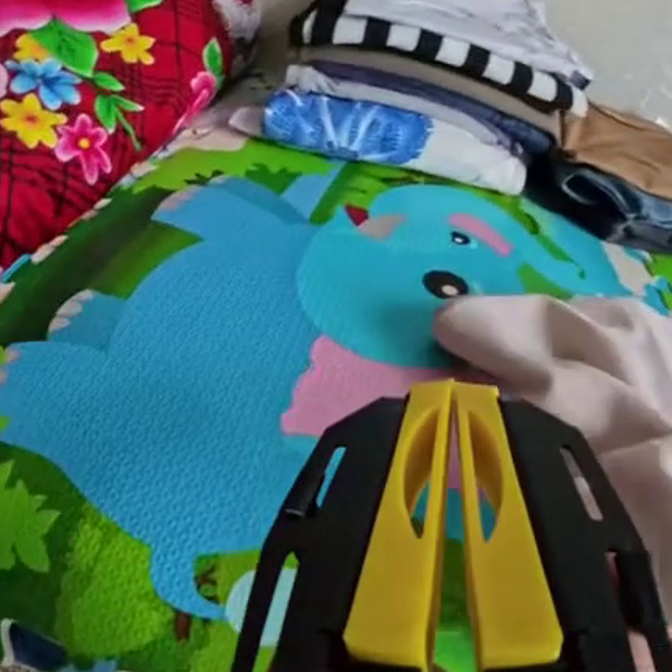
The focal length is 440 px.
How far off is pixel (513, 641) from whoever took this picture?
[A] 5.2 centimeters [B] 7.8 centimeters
[A] 5.2 centimeters

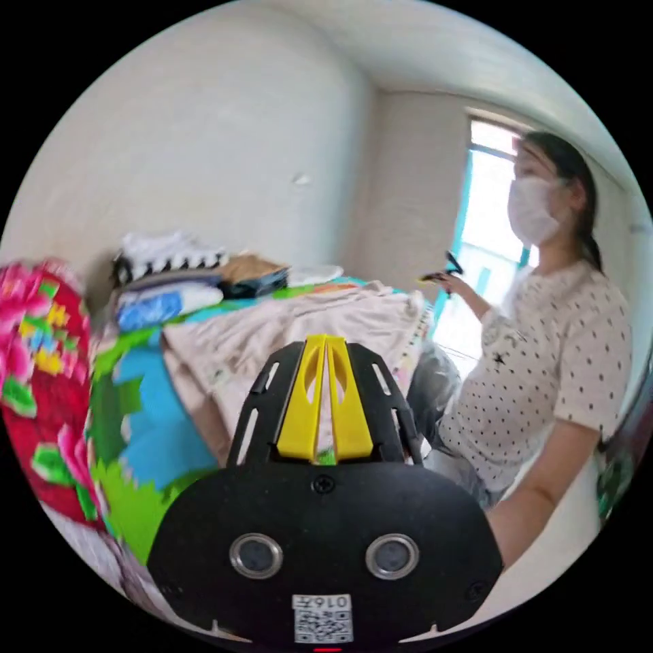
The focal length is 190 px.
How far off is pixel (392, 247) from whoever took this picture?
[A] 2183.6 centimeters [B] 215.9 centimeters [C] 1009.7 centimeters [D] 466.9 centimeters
[B] 215.9 centimeters

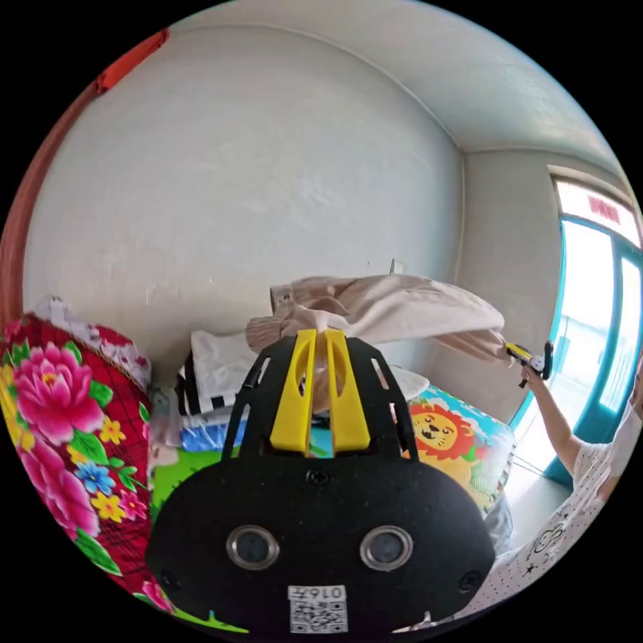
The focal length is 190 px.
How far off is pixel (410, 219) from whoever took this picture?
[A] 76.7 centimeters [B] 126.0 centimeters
[B] 126.0 centimeters

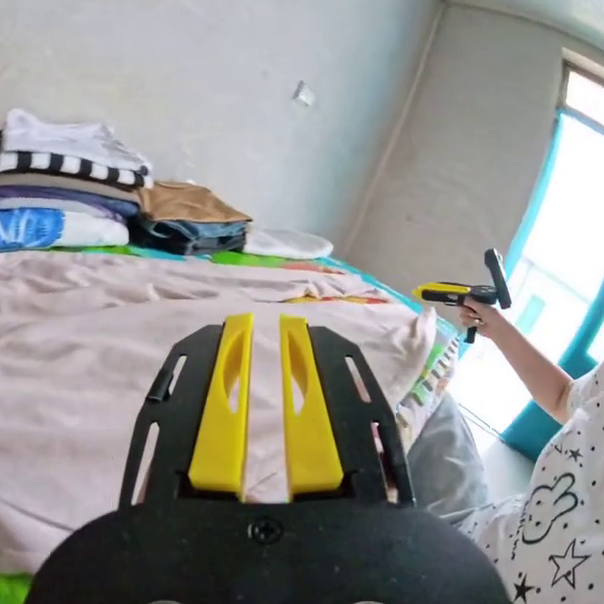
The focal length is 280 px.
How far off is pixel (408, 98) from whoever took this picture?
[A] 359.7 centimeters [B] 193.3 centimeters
[B] 193.3 centimeters

